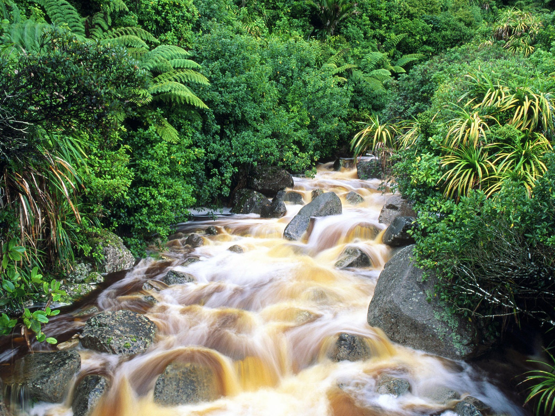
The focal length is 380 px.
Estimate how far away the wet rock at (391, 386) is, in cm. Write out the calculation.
Opposite edges: (377, 383), (410, 388)
Real span ~ 35.2 cm
Span in the image = sqrt((410 - 377)**2 + (388 - 383)**2) = 33 px
Distance from the camera = focal length * real span / span in the image = 380 * 35.2 / 33 = 405.3 cm
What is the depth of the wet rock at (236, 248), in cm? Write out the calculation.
Opposite edges: (228, 248), (243, 251)
Real span ~ 32.6 cm
Span in the image = sqrt((243 - 228)**2 + (251 - 248)**2) = 15 px
Distance from the camera = focal length * real span / span in the image = 380 * 32.6 / 15 = 825.9 cm
